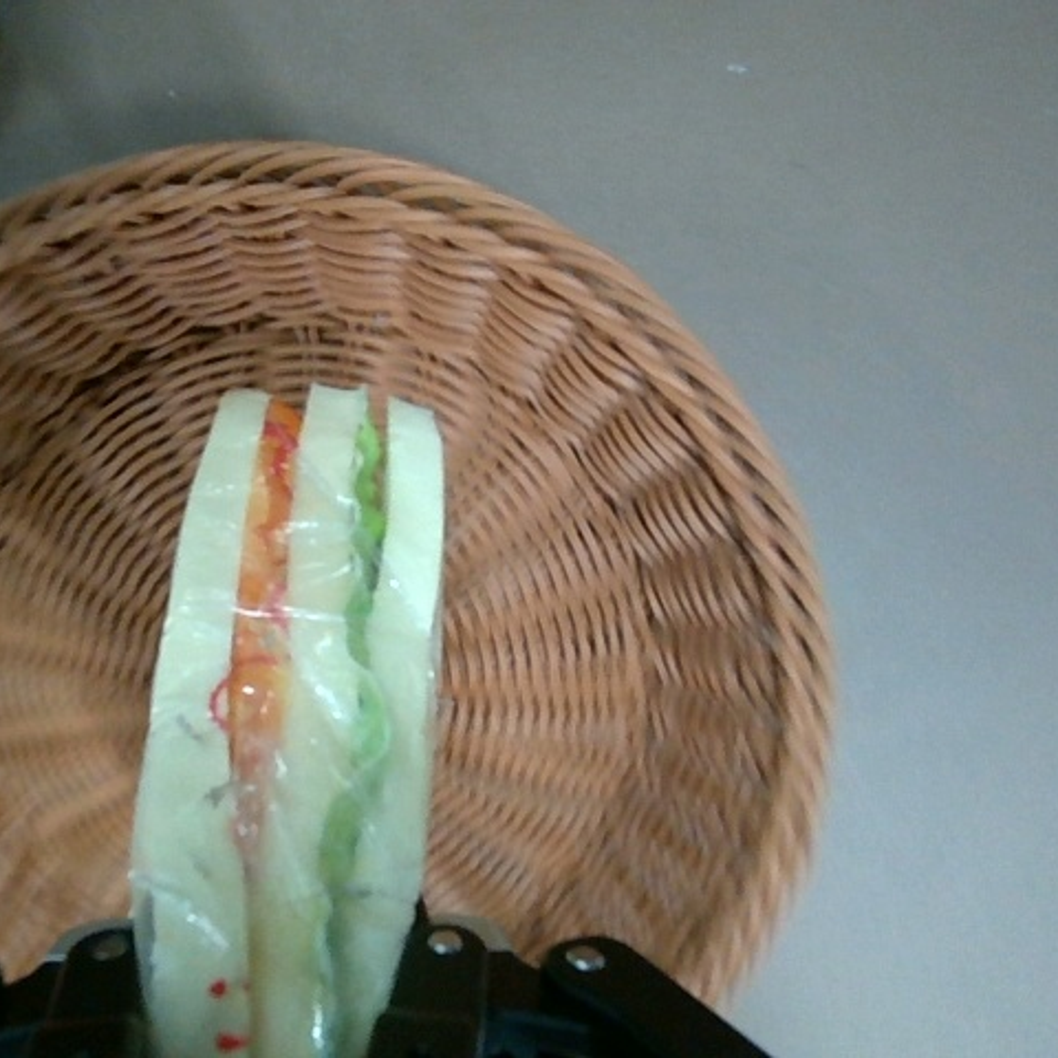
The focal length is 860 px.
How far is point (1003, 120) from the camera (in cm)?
24.8
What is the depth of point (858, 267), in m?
0.256
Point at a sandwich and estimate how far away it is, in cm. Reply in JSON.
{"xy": [289, 750], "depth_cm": 11.4}
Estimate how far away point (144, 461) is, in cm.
25.9
